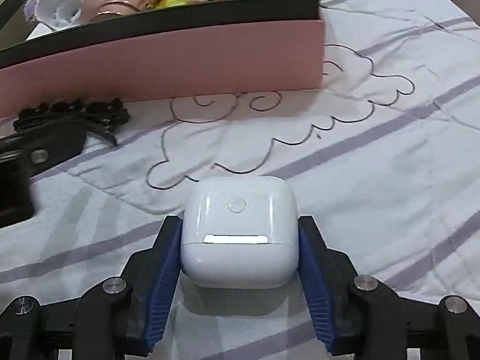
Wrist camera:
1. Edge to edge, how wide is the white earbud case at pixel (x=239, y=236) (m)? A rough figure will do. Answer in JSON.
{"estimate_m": 0.04}
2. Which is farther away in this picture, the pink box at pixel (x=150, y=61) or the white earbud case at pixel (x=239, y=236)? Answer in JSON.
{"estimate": "pink box"}
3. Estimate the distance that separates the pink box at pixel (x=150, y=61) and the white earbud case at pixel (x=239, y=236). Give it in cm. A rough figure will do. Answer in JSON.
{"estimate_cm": 11}
